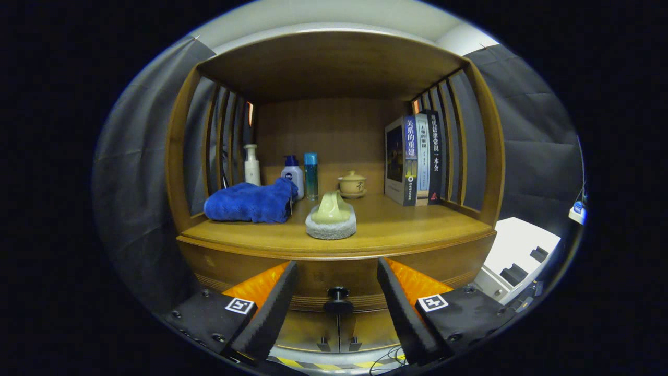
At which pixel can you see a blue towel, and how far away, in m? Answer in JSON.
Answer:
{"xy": [250, 202], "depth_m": 0.258}

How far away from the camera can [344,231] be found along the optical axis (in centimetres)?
22.4

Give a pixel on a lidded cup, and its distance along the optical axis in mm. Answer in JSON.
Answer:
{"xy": [353, 184], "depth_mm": 459}

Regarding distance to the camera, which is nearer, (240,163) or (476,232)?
(476,232)

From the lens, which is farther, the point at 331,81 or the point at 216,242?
the point at 331,81

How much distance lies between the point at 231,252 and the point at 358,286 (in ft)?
0.576

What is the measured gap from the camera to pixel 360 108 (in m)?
0.498

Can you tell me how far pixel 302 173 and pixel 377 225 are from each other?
0.319 metres

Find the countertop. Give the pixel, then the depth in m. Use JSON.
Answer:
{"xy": [412, 230], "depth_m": 0.243}

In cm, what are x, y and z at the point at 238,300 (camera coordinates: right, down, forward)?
(-5.6, 6.8, 6.5)

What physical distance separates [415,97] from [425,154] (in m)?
0.281

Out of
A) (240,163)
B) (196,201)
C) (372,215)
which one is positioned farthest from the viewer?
(196,201)

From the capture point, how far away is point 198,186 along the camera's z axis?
0.745m

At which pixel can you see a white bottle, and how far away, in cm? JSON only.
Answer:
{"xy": [252, 164], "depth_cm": 43.4}

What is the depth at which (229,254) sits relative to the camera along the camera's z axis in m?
0.183

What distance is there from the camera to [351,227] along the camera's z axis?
0.232m

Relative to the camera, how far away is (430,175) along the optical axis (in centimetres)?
36.4

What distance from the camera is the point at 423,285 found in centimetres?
9.1

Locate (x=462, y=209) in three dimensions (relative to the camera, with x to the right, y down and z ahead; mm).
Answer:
(263, 36, 292)

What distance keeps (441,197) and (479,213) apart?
142 millimetres

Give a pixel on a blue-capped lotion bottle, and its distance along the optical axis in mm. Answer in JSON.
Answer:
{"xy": [293, 173], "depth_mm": 451}

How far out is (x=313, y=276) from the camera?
0.190 metres

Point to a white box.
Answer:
[517,256]
